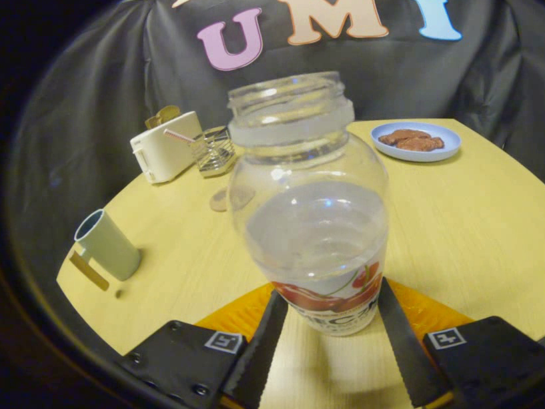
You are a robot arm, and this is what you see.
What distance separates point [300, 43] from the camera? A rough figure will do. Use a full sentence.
Seen from the camera, point [300, 43] lies at a depth of 54cm.

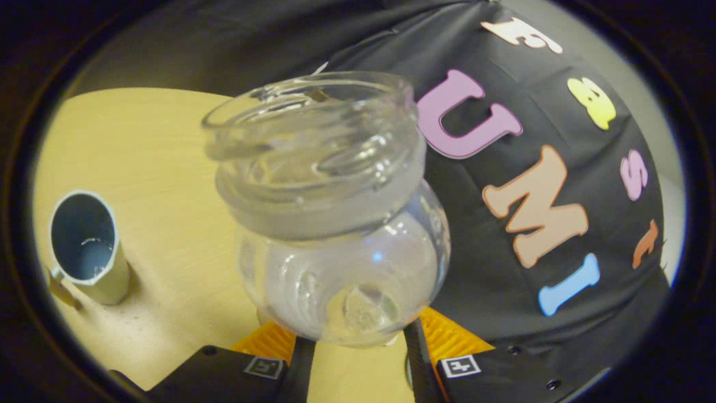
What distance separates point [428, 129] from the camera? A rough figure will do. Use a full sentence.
Seen from the camera, point [428, 129] lies at a depth of 65cm.

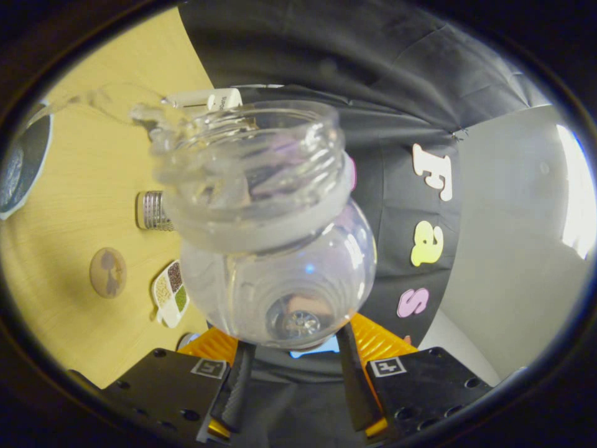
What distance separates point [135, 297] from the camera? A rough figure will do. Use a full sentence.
Seen from the camera, point [135, 297] lies at a depth of 25cm.

